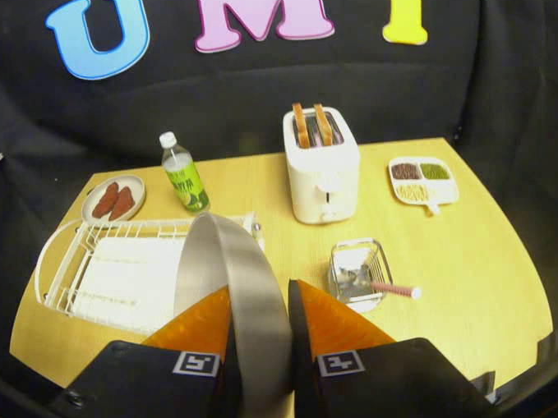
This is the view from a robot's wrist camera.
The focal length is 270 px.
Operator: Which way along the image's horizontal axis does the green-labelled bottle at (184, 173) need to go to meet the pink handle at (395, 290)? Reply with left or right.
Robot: Right.
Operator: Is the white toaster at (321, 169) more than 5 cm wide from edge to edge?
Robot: Yes.
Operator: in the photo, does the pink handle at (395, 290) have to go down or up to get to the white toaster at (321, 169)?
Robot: Up.
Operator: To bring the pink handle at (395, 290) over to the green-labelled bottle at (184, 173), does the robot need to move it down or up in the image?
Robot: Up.
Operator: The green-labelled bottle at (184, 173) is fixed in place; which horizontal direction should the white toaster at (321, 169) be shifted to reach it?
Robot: Left.
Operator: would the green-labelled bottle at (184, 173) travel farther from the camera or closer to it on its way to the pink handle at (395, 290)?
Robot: Closer.
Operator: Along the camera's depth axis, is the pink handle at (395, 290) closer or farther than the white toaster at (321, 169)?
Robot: Closer.
